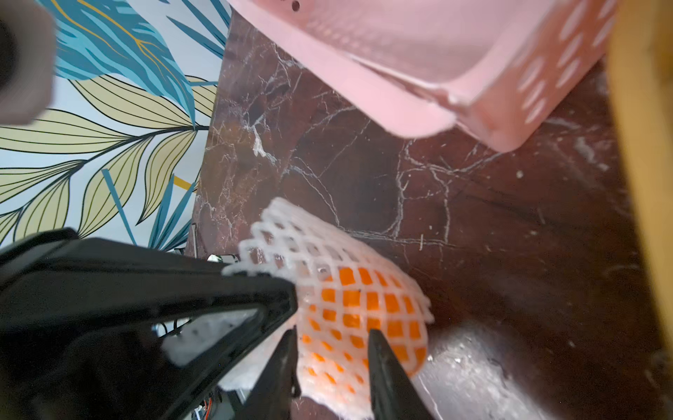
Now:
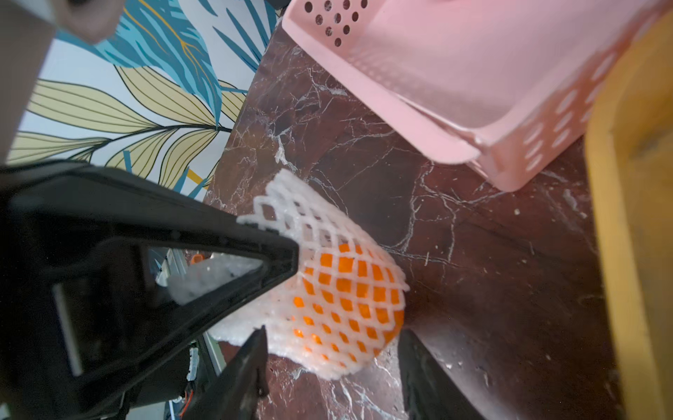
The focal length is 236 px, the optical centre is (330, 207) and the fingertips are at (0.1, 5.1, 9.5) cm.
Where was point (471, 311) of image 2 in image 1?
[477, 297]
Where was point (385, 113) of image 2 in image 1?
[342, 87]
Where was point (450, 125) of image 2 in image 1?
[418, 85]
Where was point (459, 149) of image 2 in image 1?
[428, 116]
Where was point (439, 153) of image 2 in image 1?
[404, 126]
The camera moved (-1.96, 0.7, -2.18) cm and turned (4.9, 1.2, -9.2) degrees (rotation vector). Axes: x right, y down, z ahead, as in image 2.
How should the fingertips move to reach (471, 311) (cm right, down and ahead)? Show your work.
In image 1: (477, 297)
Lens distortion: small
Corrected for the turn = (477, 297) rotated by (-4.9, -1.2, 9.2) degrees = (458, 343)
Shift in y = 343 - 311 = 32 px
Pixels from centre = 343 - 207 = 136 px
Depth = (focal length * move down - pixels from centre * move ahead) / shift = (236 * 0.7 - 136 * (-2.18)) / 32 = (165.2 - (-296.48)) / 32 = 461.68 / 32 = 14.4 cm
Right of the camera: about 8.6 cm
Down from the camera: about 6.0 cm
Offset = (right, down, depth) - fingertips = (8.6, 6.0, 14.4) - (0.1, 5.1, 9.5) = (8.5, 0.9, 4.9) cm
Would closing now pinch that exact spot? no
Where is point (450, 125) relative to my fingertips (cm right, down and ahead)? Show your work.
In image 1: (418, 85)
Lens distortion: small
Corrected for the turn = (418, 85) rotated by (-4.9, -1.2, 9.2) degrees = (425, 125)
Shift in x = 425 - 450 = -25 px
Pixels from centre = 425 - 330 = 95 px
Depth = (focal length * move right - pixels from centre * move ahead) / shift = (236 * (-1.96) - 95 * (-2.18)) / (-25) = (-462.56 - (-207.1)) / (-25) = -255.46 / (-25) = 10.2 cm
Right of the camera: about 5.2 cm
Down from the camera: about -3.3 cm
Offset = (right, down, depth) - fingertips = (5.2, -3.3, 10.2) - (0.1, 5.1, 9.5) = (5.1, -8.4, 0.7) cm
Would closing now pinch that exact spot? no
